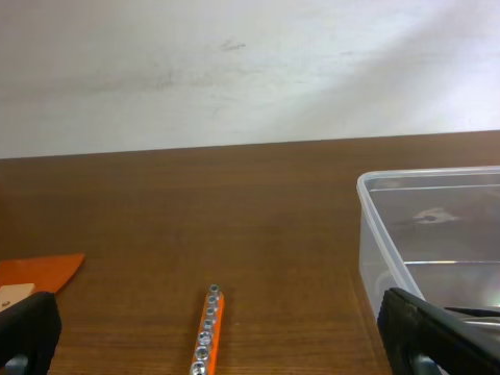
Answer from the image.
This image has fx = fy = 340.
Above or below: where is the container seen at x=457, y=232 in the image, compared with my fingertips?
above
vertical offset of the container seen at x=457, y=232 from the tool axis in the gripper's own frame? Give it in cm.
down by 10.4
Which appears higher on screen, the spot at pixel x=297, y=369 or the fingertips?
the fingertips
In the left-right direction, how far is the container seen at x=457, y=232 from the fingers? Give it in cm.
right by 22.3
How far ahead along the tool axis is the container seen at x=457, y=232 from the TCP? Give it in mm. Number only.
196
